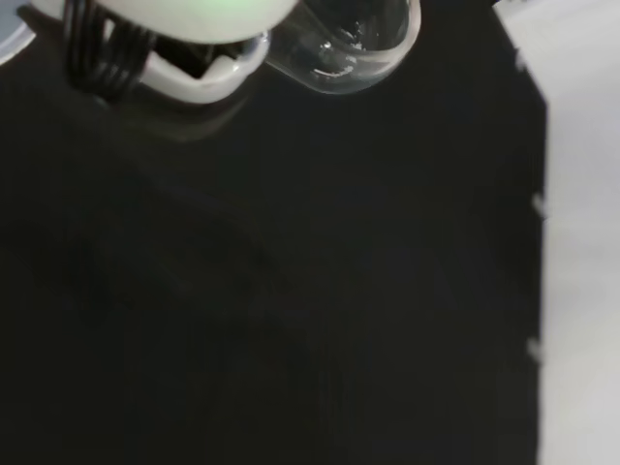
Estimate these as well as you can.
- Can you measure the surface at x=595, y=63 to the surface at x=263, y=276? Round it.
- 0.84m
- what is distance of the surface at x=263, y=276 to the camera
Round it.
- 0.44m
- Depth-wise, the surface at x=595, y=63 or the surface at x=122, y=243: which comes first?
- the surface at x=122, y=243
- Which would the camera see as farther away: the surface at x=436, y=384 or the surface at x=45, y=383?
- the surface at x=436, y=384
- distance from camera to the surface at x=377, y=447? Round it.
- 0.50m
- For this image, determine the depth of the surface at x=203, y=421. Round it.
- 0.37m
